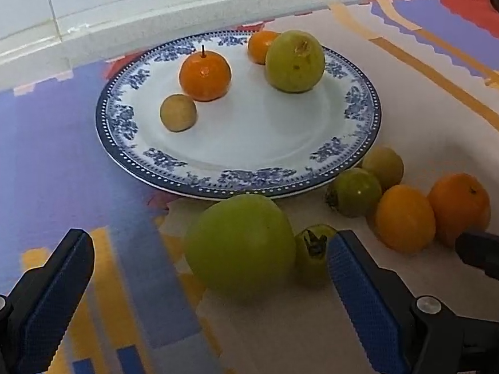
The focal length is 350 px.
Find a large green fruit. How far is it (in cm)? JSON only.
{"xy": [241, 248], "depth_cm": 13.6}
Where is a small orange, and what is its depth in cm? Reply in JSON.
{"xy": [460, 202], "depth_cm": 15.1}
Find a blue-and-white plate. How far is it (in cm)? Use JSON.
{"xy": [272, 142], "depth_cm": 24.0}
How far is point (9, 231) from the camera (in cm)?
19.6
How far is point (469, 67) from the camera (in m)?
0.314
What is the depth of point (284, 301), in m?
0.156
